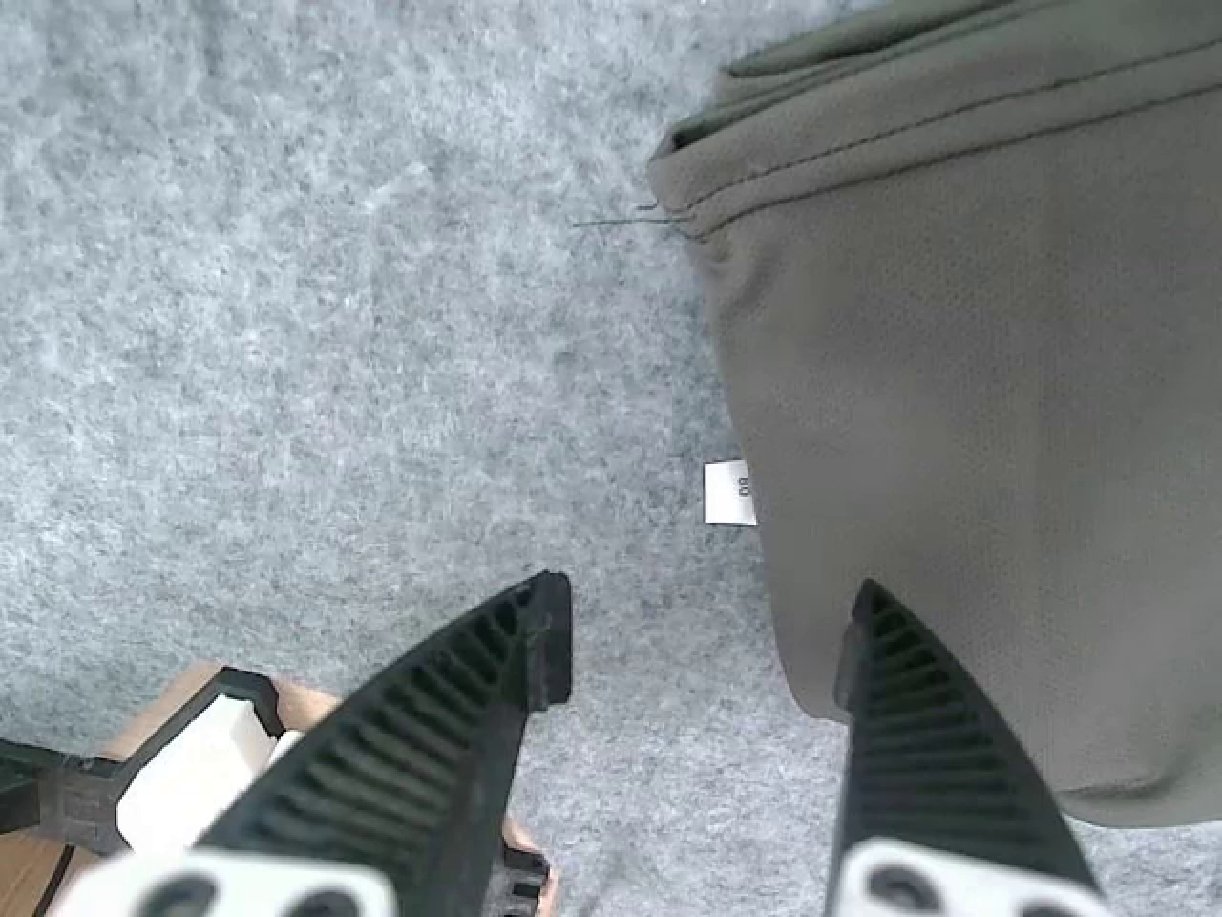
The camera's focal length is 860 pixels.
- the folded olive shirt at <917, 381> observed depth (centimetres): 17
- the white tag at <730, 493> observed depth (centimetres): 19
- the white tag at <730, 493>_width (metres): 0.01
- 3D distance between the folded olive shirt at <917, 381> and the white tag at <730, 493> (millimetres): 48
